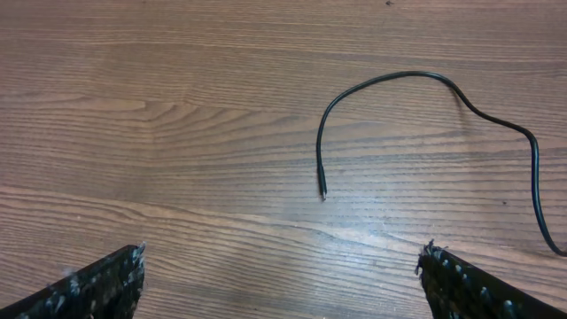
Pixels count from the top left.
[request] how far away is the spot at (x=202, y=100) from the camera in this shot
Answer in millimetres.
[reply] Depth: 345 mm.
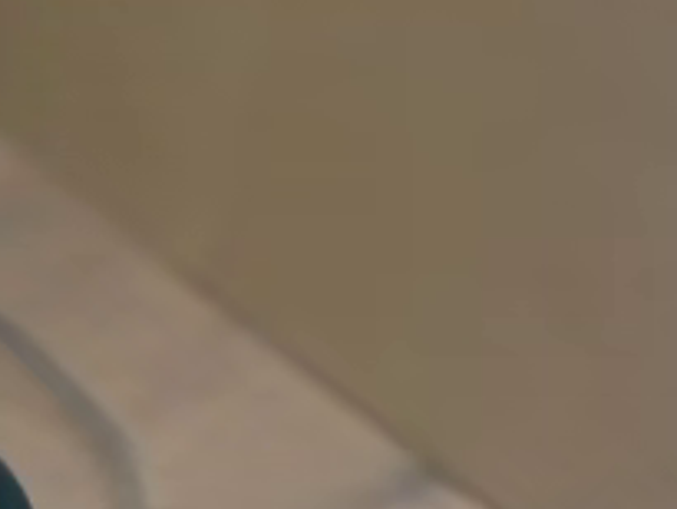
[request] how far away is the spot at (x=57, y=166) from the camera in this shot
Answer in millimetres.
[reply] Depth: 647 mm.
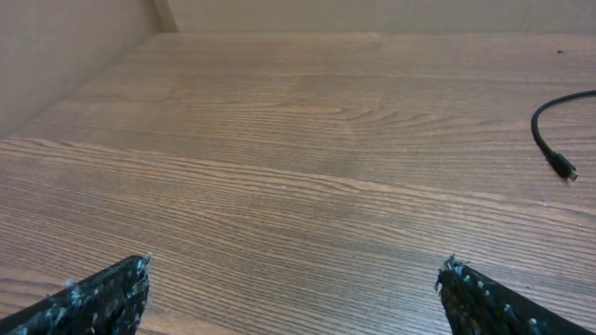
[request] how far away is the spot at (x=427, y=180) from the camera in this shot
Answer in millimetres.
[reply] Depth: 290 mm.
